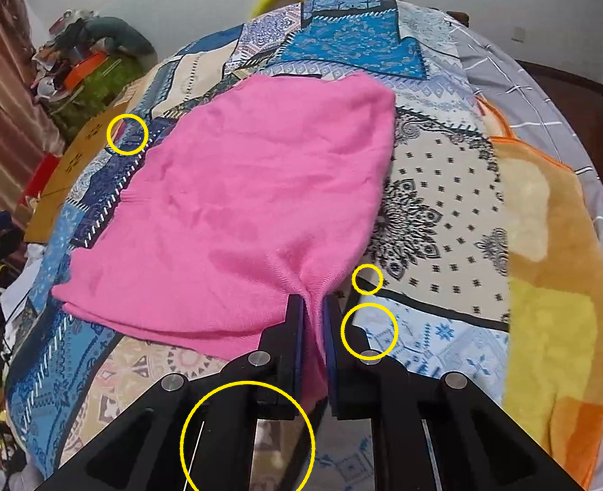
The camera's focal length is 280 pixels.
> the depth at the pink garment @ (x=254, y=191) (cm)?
roughly 21.1 centimetres
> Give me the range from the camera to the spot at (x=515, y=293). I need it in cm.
roughly 18.5 centimetres
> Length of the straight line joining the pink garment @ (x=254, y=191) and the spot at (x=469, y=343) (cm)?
roughly 19.4 centimetres
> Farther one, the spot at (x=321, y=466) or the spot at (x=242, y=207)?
the spot at (x=242, y=207)
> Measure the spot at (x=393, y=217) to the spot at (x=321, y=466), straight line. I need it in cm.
roughly 18.6 centimetres
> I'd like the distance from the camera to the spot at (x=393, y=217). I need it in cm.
roughly 21.8 centimetres
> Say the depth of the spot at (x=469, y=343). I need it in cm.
roughly 15.3 centimetres
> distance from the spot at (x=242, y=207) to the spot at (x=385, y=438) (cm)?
roughly 18.0 centimetres
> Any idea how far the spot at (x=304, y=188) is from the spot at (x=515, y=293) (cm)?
roughly 20.3 centimetres
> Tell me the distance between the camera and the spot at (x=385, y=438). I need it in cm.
roughly 5.0 centimetres
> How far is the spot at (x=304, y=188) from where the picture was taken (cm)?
roughly 20.6 centimetres
